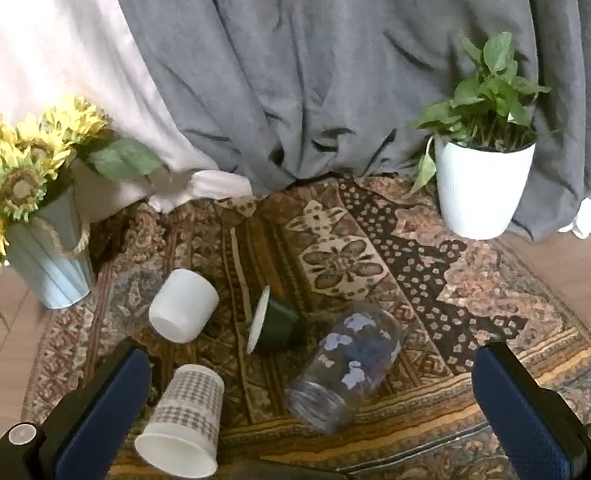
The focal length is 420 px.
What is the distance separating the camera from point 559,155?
462mm

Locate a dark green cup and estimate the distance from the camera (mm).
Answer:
(274, 323), 411 mm

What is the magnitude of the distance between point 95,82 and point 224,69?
7.09 inches

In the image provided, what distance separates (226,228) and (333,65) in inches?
11.91

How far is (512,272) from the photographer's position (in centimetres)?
49.3

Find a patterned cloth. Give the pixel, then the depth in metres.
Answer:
[440,414], 0.356 metres

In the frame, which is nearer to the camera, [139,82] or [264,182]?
[139,82]

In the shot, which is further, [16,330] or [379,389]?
[16,330]

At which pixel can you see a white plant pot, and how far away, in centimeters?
(484, 184), 48.7 centimeters

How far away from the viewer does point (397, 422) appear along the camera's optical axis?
357 millimetres

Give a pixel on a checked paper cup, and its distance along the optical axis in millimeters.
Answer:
[184,424], 312 millimeters

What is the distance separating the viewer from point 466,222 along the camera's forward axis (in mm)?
547

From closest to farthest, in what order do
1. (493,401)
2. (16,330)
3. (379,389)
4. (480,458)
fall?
(493,401) < (480,458) < (379,389) < (16,330)

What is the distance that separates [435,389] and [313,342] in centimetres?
14.3

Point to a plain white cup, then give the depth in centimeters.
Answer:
(183, 306), 44.3 centimeters

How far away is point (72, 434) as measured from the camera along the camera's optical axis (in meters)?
0.071

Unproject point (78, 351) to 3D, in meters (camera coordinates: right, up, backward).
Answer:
(-0.277, -0.143, -0.464)

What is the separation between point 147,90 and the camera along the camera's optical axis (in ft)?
1.866

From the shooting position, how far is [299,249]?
23.11 inches

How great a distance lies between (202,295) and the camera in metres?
0.460

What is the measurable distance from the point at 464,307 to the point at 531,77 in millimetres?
319

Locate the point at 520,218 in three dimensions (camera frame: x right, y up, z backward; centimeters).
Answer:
(33.3, 3.1, -55.2)

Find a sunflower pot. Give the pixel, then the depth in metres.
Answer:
(34, 198), 0.377 metres
